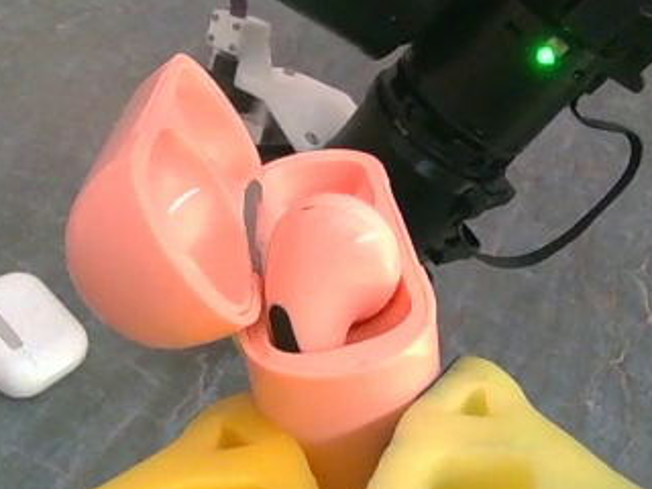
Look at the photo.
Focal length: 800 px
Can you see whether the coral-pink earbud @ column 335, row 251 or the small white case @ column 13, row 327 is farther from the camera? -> The small white case.
